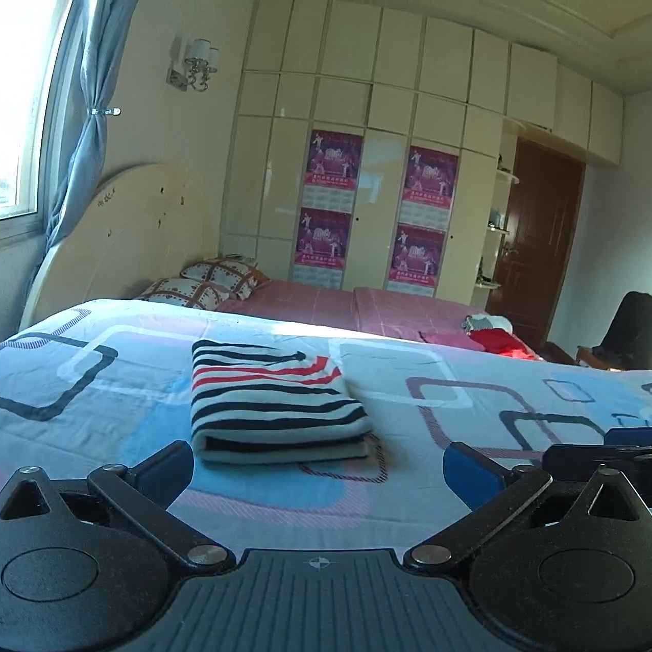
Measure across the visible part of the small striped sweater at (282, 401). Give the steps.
Actual span ≈ 22.0 cm
Endpoints: (192, 400), (360, 402)
Span in the image = √((360 - 192)² + (402 - 400)²) = 168 px
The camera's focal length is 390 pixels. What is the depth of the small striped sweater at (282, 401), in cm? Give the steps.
Depth = focal length · actual span / span in the image = 390 · 22.0 / 168 = 51.1 cm
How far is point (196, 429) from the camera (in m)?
0.416
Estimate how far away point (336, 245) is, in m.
2.913
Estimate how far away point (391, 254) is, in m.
2.928
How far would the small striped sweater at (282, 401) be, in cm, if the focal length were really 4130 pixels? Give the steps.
Depth = focal length · actual span / span in the image = 4130 · 22.0 / 168 = 540.8 cm
